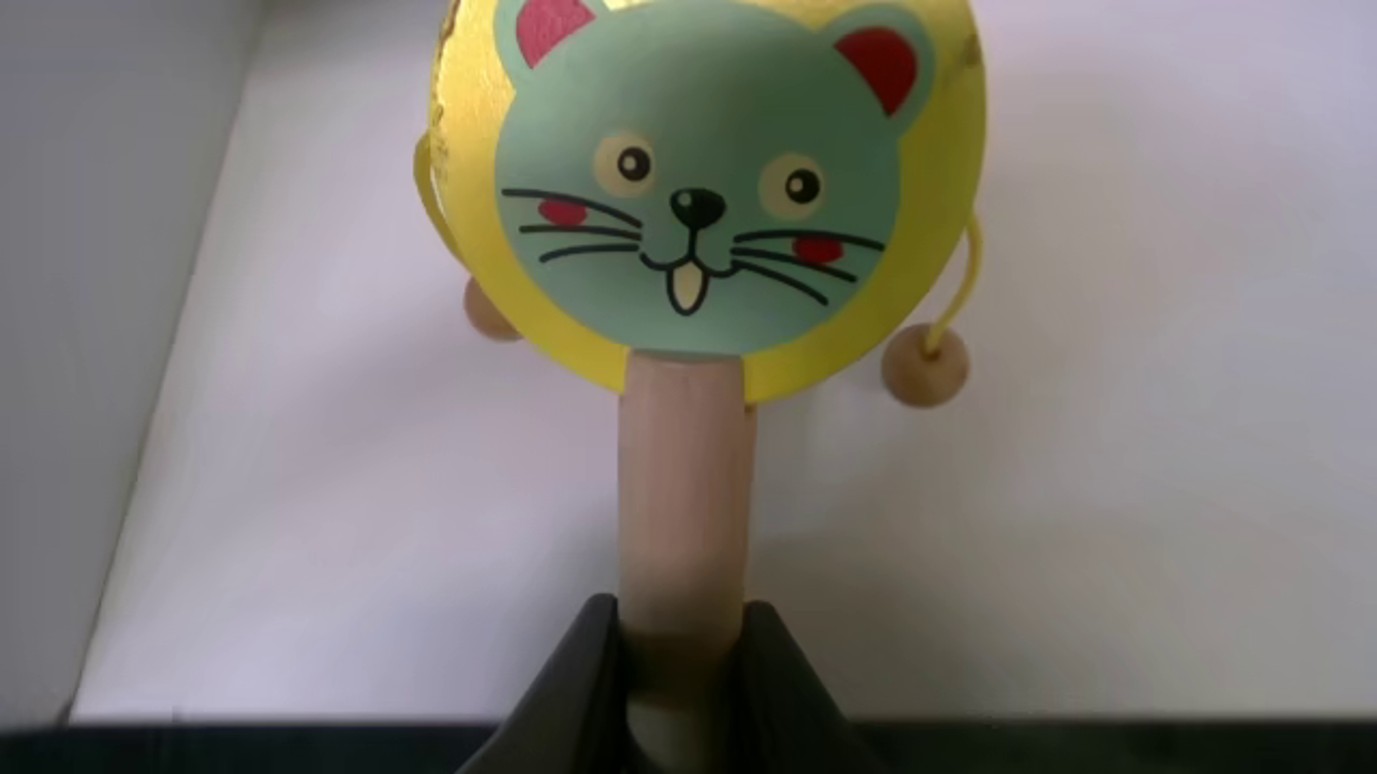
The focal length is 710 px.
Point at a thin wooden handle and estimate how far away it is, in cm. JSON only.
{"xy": [685, 439], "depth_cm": 8.1}
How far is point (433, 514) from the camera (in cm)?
12.7
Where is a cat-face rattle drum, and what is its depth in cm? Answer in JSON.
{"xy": [700, 158], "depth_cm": 7.4}
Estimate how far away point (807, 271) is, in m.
0.08
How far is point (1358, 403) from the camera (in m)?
0.11
